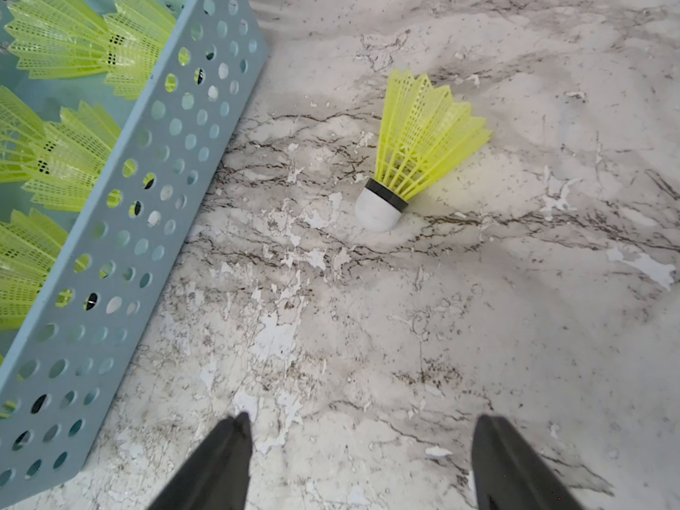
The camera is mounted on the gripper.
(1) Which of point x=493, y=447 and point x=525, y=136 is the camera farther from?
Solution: point x=525, y=136
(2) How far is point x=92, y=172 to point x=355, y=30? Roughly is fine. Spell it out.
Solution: seven inches
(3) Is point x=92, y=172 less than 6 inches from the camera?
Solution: no
